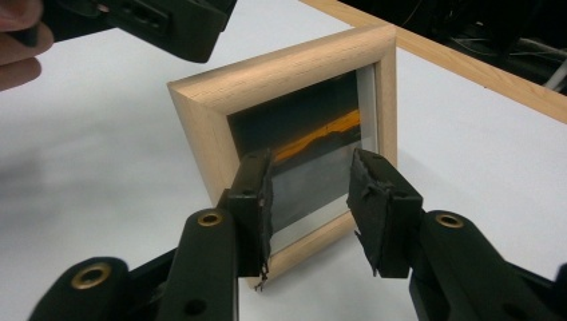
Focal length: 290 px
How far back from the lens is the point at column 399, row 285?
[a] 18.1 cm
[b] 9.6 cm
[a]
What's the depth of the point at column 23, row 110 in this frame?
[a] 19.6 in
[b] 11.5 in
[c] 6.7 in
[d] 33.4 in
[b]
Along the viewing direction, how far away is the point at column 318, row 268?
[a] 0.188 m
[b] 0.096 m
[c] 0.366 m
[a]
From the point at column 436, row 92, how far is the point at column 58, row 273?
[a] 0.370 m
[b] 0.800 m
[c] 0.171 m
[a]
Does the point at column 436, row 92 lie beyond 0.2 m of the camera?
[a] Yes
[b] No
[a]
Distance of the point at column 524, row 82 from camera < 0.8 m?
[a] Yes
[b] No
[a]
